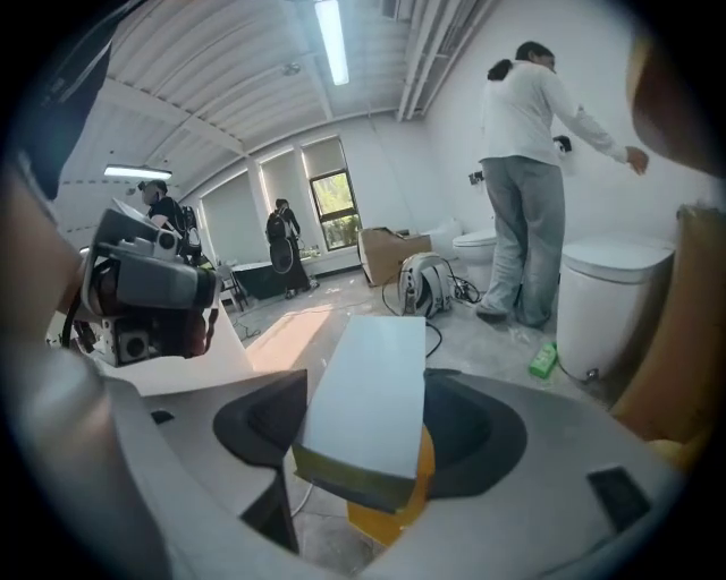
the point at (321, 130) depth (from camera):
223.1 centimetres.
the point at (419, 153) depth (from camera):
230.3 centimetres.
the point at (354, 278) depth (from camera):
244.2 centimetres.
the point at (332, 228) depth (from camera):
294.2 centimetres.
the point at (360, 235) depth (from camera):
172.5 centimetres.
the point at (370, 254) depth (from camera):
174.9 centimetres.
